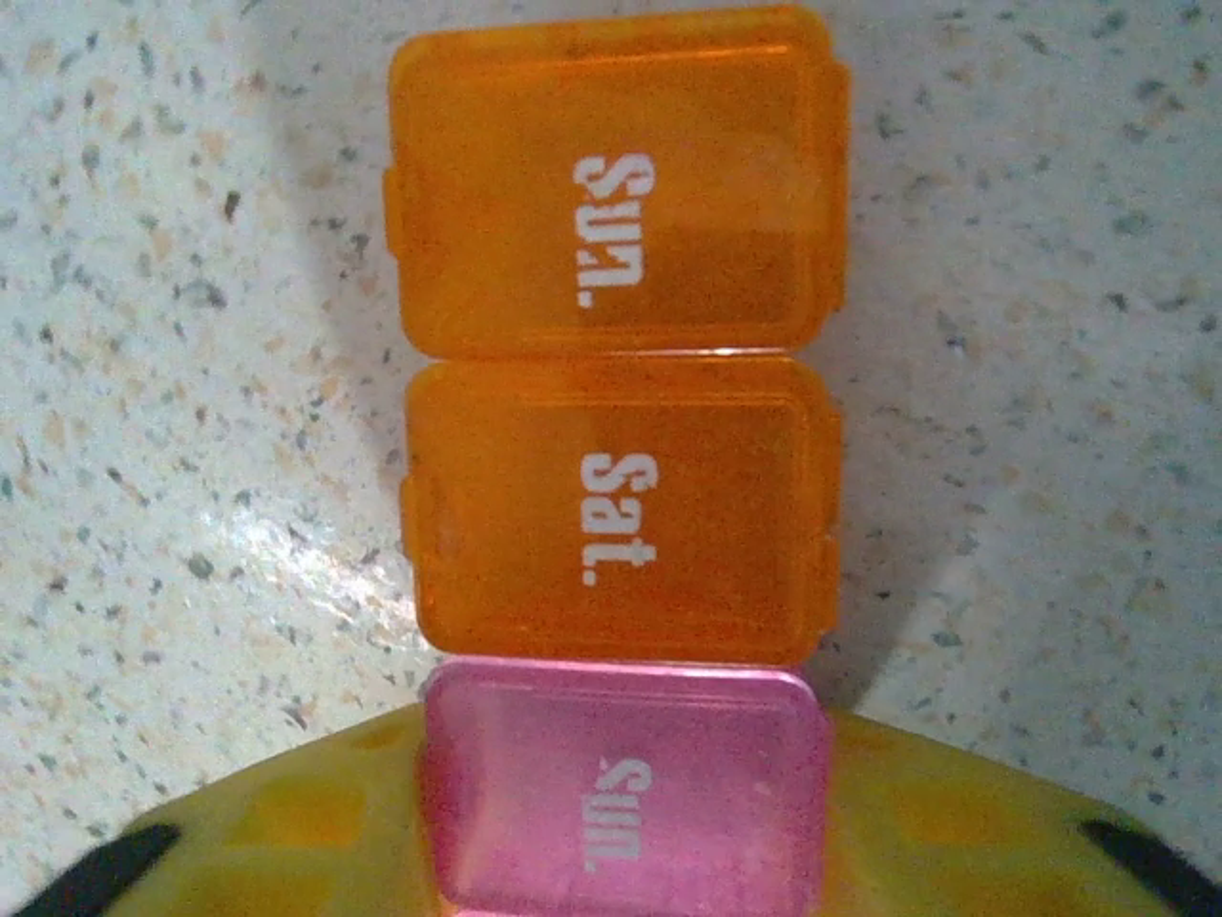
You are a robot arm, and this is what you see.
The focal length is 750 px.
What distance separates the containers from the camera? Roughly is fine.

68 millimeters.

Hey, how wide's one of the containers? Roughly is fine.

28 millimeters.

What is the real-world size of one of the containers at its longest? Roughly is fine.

40 millimeters.

